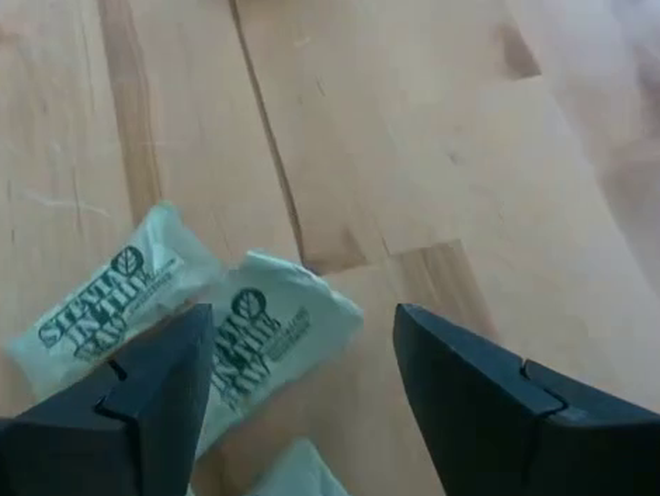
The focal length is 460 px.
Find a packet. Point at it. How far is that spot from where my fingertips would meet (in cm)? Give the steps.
Where the fingertips would meet: pixel (315, 329), depth ≈ 10.9 cm
Packet: pixel (163, 267), depth ≈ 12.5 cm
Ahead = object depth - fingertip depth = 12.5 - 10.9 = 1.6 cm
Right of the fingertips ≈ -4.0 cm
Down from the fingertips ≈ -1.4 cm
Straight-line distance = √(ahead² + right² + down²) = √(1.6² + (-4.0)² + (-1.4)²) = 4.5 cm
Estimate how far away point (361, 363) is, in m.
0.12
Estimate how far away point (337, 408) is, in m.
0.12
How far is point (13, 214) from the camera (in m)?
0.13
